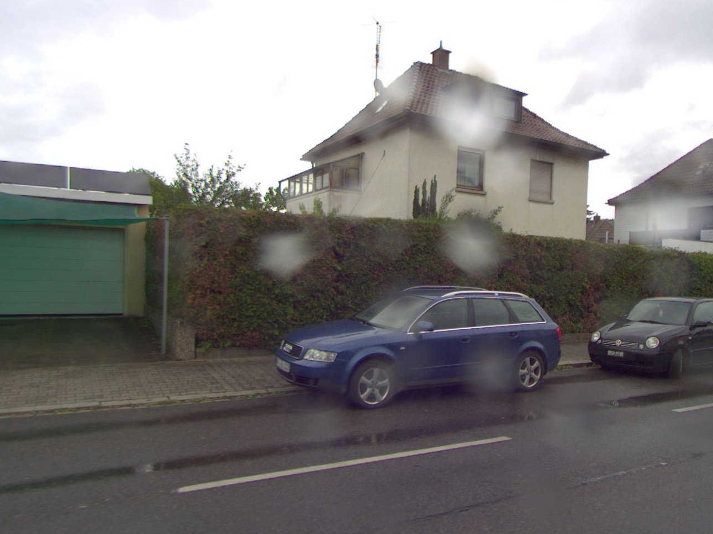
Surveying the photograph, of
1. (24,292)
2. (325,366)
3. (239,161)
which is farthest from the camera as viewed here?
(239,161)

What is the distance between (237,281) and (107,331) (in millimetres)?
3710

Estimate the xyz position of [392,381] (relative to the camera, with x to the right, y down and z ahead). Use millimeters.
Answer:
(470, 1420, 6938)

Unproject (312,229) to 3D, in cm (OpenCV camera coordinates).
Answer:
(-78, -65, 987)

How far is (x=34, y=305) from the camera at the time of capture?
42.9ft

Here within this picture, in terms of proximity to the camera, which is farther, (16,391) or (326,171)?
(326,171)

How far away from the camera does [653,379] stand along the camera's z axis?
351 inches

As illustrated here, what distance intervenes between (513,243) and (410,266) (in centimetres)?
283

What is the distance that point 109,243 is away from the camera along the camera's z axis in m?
13.8

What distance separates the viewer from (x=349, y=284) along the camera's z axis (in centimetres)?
1050

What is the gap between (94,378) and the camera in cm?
770

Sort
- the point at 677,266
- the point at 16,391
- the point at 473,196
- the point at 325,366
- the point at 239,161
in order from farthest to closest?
the point at 473,196, the point at 239,161, the point at 677,266, the point at 16,391, the point at 325,366

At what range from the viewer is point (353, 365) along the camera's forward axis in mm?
6686

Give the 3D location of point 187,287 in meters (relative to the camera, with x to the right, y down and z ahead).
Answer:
(-2.78, 0.33, 9.18)

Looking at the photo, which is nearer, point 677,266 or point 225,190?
point 677,266

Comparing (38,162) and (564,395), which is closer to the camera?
(564,395)

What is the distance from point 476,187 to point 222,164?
8.85 m

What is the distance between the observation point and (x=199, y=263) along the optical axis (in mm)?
9150

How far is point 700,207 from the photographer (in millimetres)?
30773

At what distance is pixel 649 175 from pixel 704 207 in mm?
4928

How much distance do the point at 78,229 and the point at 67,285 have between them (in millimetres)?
1307

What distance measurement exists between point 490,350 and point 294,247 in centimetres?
398

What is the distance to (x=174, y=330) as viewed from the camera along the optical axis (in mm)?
9147
